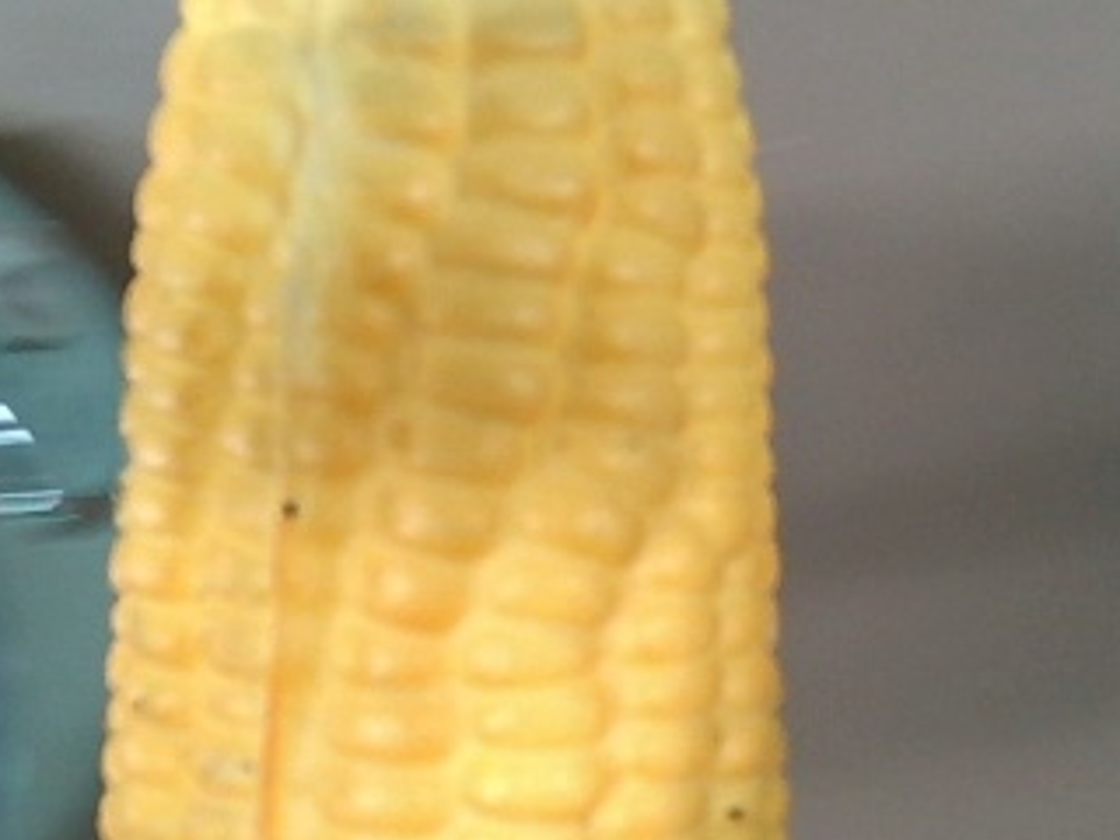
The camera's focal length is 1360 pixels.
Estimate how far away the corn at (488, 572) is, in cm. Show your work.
Physical size ≈ 4.4 cm
Edges: (117, 572), (775, 572)
Size in the image = 775 − 117 = 658 px
Depth = focal length × physical size / size in the image = 1360 × 4.4 / 658 = 9.1 cm
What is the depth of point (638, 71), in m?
0.087
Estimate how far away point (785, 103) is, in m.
0.377
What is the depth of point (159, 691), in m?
0.089
